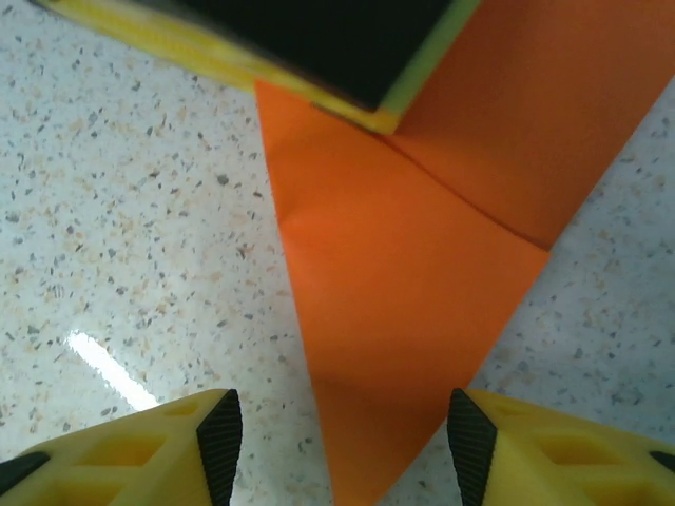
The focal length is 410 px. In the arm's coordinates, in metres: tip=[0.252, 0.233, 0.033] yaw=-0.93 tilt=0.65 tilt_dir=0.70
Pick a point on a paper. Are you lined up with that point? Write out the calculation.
Paper: pixel (411, 306)
Spot straight below the gripper: (349, 395)
Error right in the picture ≈ 0.019 m
Error up in the picture ≈ 0.025 m
Picture right, in the arm's axes = (cos(yaw), sin(yaw)) = (cos(-0.93), sin(-0.93)) = (0.598, -0.802)
Picture up, in the arm's axes = (-sin(yaw), cos(yaw)) = (0.802, 0.598)
Move = error right · picture right + error up · picture up = 0.019 · (0.598, -0.802) + 0.025 · (0.802, 0.598) = (0.031, 0.000) m
New position = tip + move = (0.252, 0.233) + (0.031, 0.000) = (0.283, 0.233) m
Distance to move = √(0.031² + 0.000²) = 0.031 m
Lined up (within 0.02 m)? 0.031 ≥ 0.02, so no
